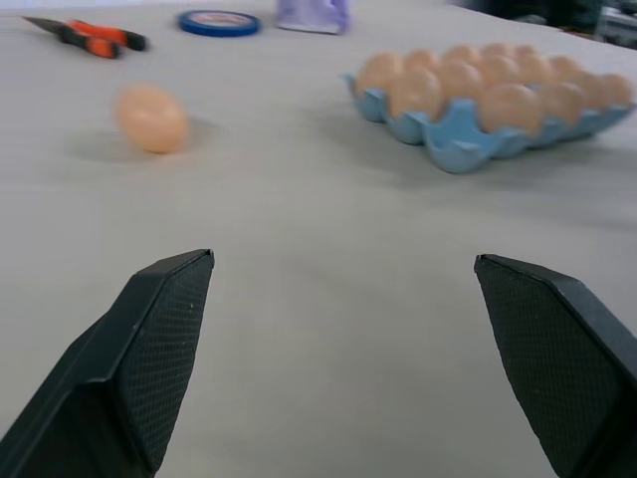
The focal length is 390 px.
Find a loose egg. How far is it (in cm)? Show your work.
Location: (151, 118)
Opposite edges: (119, 98), (185, 140)
Apparent size = sqrt((185 - 119)^2 + (140 - 98)^2) = 78 px
Physical size: about 4.8 cm
Distance from the camera = focal length * physical size / apparent size = 390 * 4.8 / 78 = 24.0 cm
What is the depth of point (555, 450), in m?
0.068
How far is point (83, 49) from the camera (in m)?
0.429
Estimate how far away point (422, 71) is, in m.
0.287
